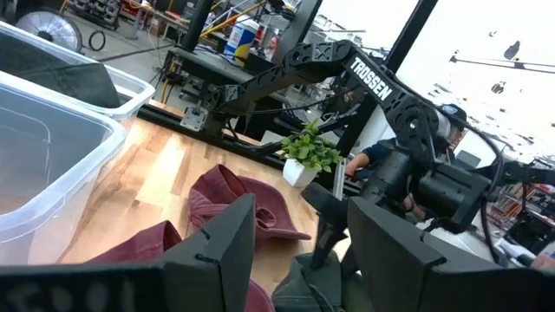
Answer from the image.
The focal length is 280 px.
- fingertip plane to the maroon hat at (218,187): 33.5 cm
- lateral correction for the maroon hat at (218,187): left
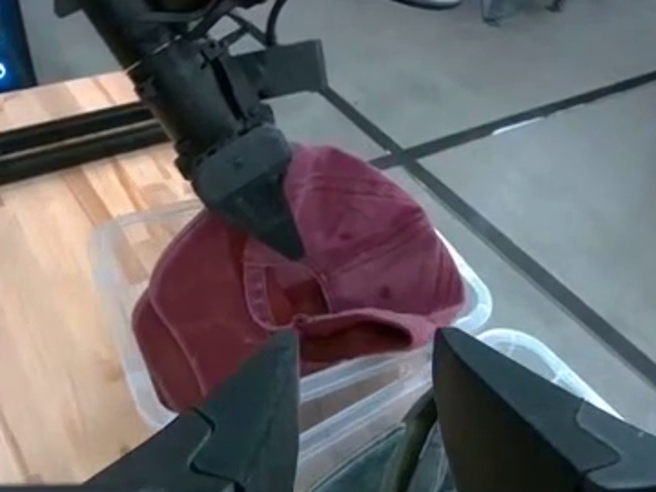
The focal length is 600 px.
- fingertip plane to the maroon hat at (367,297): 25.8 cm
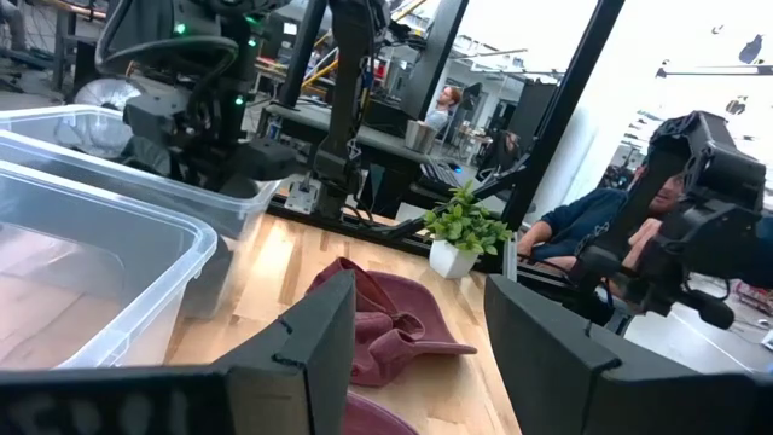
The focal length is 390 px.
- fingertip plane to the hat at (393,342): 23.1 cm
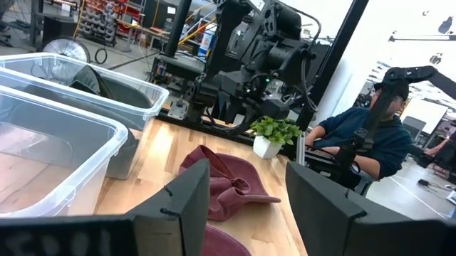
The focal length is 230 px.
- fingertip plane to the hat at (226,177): 34.4 cm
